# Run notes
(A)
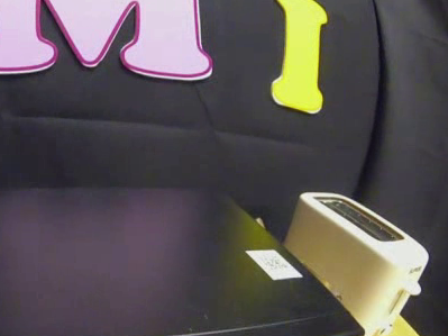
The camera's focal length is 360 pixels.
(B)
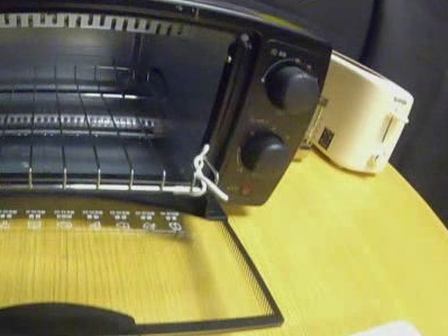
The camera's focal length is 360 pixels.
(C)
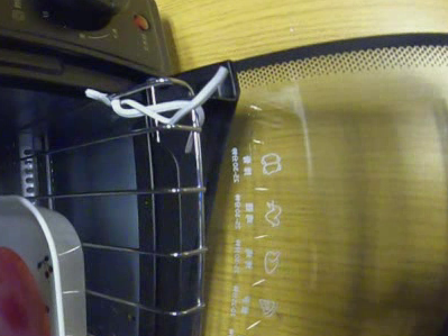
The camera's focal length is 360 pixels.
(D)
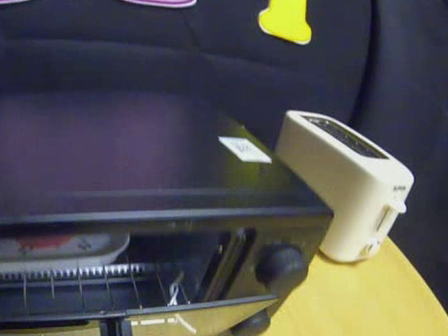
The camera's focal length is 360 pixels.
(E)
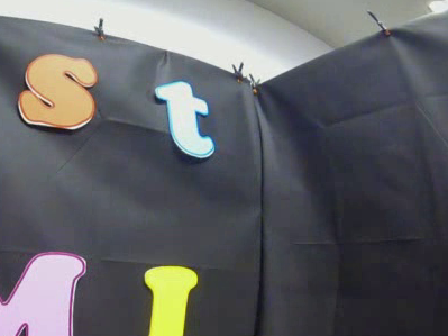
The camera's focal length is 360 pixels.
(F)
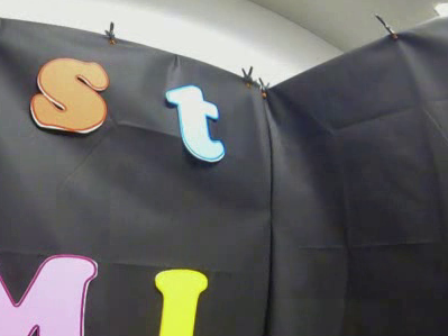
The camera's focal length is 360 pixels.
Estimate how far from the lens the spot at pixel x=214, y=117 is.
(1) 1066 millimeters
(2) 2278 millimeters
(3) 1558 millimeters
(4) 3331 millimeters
1
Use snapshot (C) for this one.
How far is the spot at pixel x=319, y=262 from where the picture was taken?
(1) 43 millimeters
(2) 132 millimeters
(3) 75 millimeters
2
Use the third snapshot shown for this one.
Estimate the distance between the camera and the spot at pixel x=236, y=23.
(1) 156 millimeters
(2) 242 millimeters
1
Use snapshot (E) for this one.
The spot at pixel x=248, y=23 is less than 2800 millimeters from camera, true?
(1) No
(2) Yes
2
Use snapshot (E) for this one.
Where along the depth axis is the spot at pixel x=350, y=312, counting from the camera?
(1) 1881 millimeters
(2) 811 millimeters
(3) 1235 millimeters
2
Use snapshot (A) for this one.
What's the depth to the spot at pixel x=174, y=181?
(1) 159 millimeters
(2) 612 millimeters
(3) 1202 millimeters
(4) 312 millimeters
2
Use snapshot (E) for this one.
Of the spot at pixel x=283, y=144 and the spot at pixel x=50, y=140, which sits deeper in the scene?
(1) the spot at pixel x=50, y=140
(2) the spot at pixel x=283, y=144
2
